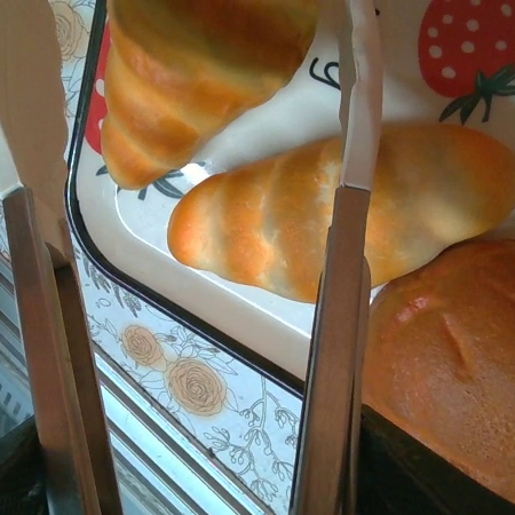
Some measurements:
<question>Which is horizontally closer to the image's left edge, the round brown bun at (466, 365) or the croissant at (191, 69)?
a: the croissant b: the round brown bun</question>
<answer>a</answer>
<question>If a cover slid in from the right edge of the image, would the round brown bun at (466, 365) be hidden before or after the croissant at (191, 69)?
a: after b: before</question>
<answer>b</answer>
